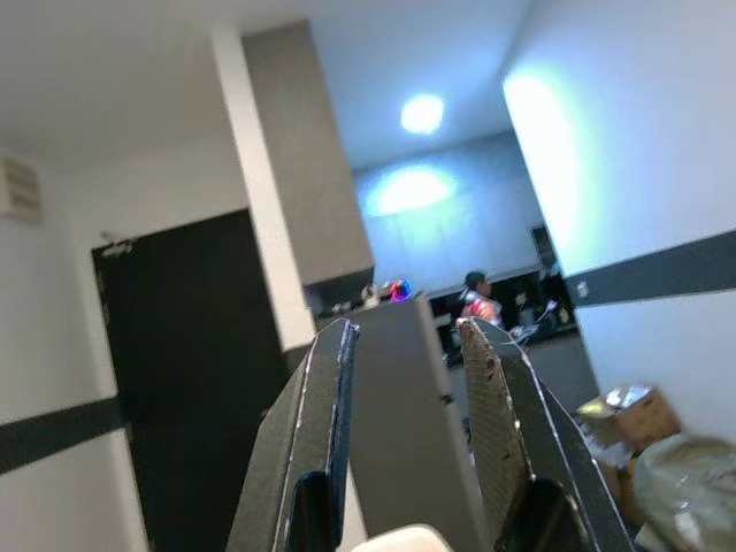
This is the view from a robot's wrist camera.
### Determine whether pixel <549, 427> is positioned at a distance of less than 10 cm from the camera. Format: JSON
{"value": true}

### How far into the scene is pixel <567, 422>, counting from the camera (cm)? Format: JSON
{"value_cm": 7.7}

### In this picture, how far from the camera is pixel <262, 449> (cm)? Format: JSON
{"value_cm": 7.5}

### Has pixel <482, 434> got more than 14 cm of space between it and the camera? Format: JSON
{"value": false}

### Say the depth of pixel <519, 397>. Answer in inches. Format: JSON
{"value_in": 3.1}

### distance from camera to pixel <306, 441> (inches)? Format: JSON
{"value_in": 2.9}

